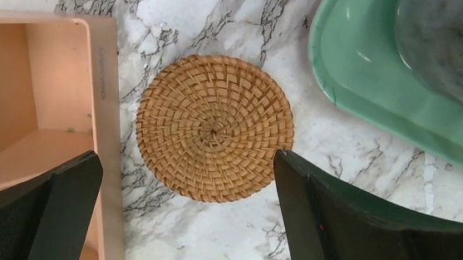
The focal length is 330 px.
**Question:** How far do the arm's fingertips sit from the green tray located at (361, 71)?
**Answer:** 12.6 centimetres

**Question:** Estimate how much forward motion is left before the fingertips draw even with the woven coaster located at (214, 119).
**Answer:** 5.7 centimetres

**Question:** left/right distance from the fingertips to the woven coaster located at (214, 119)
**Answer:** right by 1.6 centimetres

